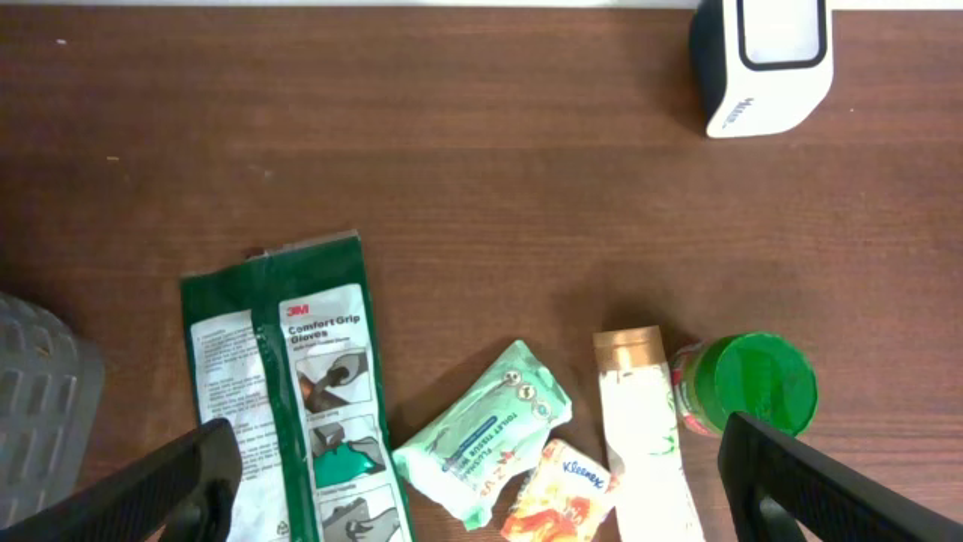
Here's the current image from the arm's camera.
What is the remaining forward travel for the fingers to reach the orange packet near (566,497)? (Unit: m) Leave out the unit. 0.157
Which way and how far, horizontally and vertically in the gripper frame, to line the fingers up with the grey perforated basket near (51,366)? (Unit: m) 0.265 to the left and 0.111 down
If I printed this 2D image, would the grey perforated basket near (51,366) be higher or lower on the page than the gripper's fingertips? higher
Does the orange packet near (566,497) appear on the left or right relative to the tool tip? right
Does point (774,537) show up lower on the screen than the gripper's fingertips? yes
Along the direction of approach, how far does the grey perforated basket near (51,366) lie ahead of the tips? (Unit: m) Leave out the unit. 0.170
